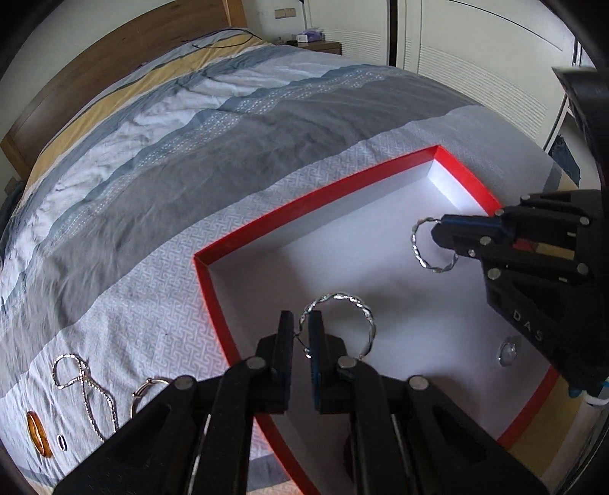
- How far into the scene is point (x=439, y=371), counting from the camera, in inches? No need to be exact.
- It's roughly 5 inches from the lens.
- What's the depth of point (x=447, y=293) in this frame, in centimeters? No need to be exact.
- It's about 14 centimeters away.
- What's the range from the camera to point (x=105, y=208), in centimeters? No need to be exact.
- It's 24 centimeters away.
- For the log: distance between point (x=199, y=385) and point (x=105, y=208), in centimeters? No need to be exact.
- Estimated: 32 centimeters.
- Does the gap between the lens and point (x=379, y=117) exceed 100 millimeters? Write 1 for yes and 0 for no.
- 1
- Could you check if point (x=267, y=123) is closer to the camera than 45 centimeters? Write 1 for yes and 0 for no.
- 1
